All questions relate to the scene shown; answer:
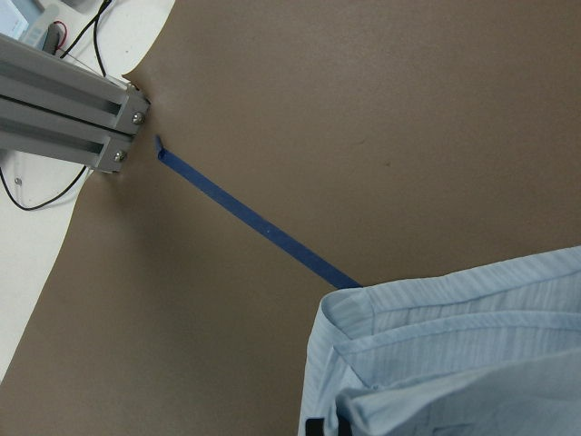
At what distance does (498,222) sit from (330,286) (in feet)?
0.328

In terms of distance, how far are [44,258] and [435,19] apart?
0.524 m

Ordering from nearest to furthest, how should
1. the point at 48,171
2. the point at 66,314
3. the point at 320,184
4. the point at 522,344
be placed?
1. the point at 522,344
2. the point at 320,184
3. the point at 66,314
4. the point at 48,171

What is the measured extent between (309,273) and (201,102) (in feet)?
0.487

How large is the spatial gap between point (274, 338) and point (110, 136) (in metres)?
0.188

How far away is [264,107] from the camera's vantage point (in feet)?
0.928

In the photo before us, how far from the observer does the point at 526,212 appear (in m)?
0.211

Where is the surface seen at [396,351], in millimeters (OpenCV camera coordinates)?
(58, 75, 234)

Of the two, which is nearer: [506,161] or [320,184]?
[506,161]

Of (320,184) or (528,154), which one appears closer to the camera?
(528,154)

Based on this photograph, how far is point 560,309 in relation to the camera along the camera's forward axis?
7.91 inches

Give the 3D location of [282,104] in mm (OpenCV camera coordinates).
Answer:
(-6, -74, 277)

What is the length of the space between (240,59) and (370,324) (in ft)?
0.649

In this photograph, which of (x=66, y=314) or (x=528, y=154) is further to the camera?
(x=66, y=314)

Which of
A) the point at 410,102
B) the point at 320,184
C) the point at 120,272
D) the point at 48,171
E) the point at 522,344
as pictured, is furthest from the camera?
the point at 48,171

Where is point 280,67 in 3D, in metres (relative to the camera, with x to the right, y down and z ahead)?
(-0.008, -0.099, 0.280)

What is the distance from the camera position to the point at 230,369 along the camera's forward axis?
0.926 feet

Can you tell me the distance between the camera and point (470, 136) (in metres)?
0.226

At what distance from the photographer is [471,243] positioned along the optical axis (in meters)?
0.222

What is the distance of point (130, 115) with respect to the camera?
0.314 meters

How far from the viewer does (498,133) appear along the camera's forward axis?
219 mm

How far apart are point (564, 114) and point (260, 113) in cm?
17.5

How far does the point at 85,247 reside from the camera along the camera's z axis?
35.1 cm
